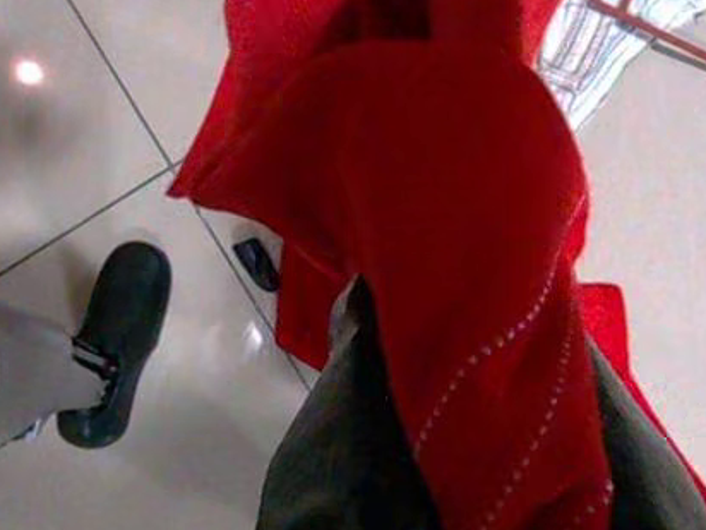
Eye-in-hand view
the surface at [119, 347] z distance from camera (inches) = 24.6
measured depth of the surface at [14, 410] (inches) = 17.2
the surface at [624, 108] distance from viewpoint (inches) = 25.9
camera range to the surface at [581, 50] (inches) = 24.2
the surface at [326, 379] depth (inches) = 2.7
